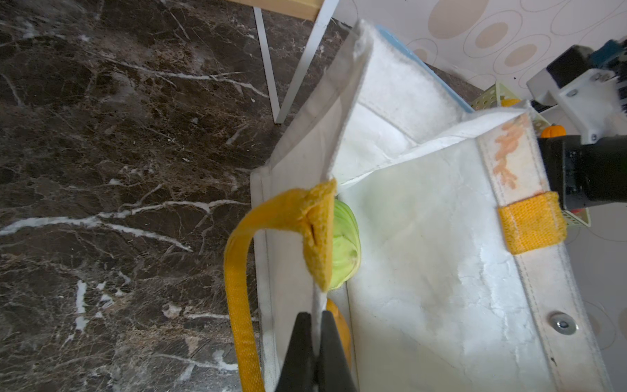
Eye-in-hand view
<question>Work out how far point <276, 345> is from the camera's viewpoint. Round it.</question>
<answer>Roughly 25 centimetres from the viewpoint.</answer>
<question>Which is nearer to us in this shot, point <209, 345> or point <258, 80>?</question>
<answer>It looks like point <209, 345> is nearer.</answer>
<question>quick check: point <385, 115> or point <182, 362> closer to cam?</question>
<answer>point <385, 115></answer>
